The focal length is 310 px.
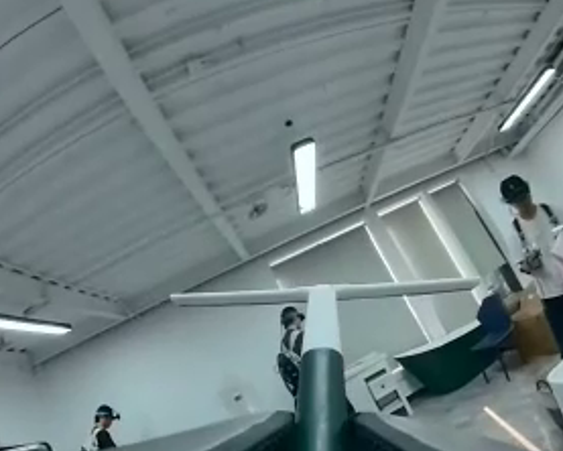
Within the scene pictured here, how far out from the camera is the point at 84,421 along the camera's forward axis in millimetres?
3541

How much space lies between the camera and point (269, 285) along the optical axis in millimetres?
4193

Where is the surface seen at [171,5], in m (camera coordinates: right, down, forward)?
(-0.553, -1.074, 1.345)

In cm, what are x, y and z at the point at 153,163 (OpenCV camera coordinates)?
(-94.1, -46.2, 223.0)

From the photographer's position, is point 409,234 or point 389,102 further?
point 409,234

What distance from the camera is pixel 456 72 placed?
2.655 meters

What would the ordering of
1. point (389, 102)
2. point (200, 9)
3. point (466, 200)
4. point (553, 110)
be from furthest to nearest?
1. point (466, 200)
2. point (553, 110)
3. point (389, 102)
4. point (200, 9)

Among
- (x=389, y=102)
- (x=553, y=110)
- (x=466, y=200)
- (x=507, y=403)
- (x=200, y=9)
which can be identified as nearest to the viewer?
(x=200, y=9)

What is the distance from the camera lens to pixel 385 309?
13.032 feet

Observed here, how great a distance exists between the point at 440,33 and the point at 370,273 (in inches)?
120.87

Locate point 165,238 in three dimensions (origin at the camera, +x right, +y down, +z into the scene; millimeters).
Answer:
(-1204, 123, 3158)

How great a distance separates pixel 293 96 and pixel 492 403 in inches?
121.31

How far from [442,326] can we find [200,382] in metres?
3.333

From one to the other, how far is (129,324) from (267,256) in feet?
7.206

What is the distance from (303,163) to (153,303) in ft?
9.588

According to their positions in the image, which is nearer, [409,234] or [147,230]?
[147,230]

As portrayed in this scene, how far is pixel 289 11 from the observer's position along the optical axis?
1.622m

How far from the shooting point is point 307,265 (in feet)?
14.109

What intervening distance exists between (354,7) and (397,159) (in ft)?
8.076

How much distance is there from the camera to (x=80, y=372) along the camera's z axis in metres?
3.831

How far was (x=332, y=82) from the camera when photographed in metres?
2.259

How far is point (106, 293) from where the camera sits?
3.591 m

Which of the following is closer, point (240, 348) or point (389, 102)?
point (389, 102)
